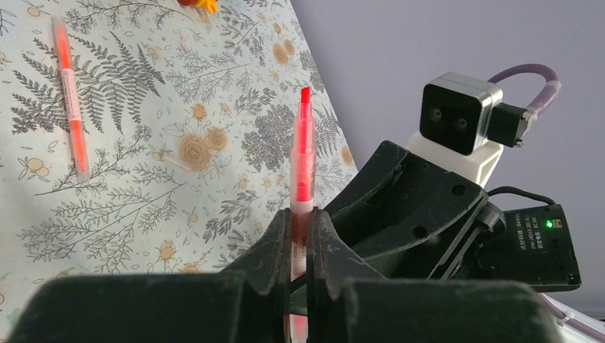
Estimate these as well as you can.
### What's the depth of the surface at (42, 172) in this frame?
Estimated at 27.0 cm.

### What's the camera's distance to the pink-red pen seen at (304, 154)?
Roughly 12.8 cm.

### Measure how much further back the surface at (406, 91) is relative to the surface at (32, 237).
About 37.9 cm.

### What's the straight distance from the surface at (372, 215) over to the pink-red pen seen at (304, 154)?
I get 9.4 cm.

### Next: the surface at (372, 215) or the surface at (290, 75), which is closer to the camera?
The nearer one is the surface at (372, 215).

### Which of the surface at (507, 172) and the surface at (449, 217) is at the greater distance from the camera?
Looks like the surface at (507, 172).

